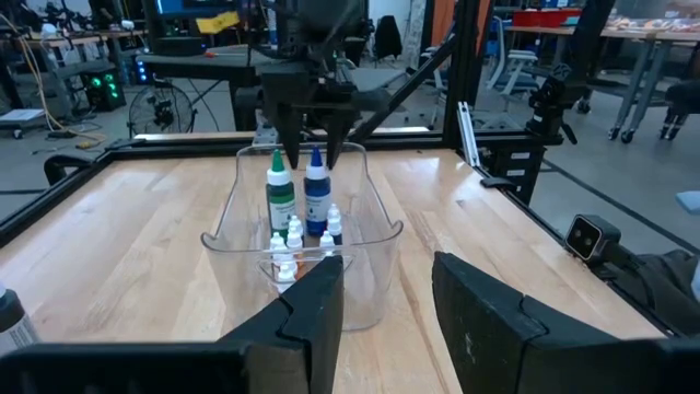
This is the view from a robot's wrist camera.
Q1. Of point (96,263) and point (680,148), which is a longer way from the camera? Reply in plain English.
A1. Point (680,148) is the more distant one.

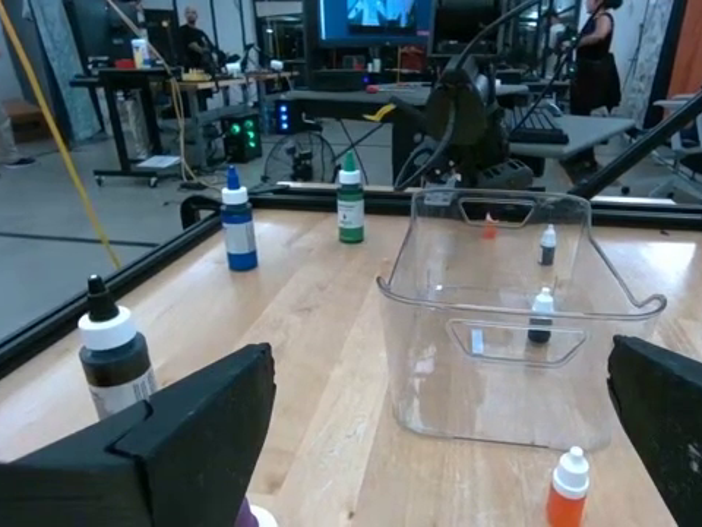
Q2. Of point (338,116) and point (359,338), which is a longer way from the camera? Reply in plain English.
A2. Point (338,116) is the more distant one.

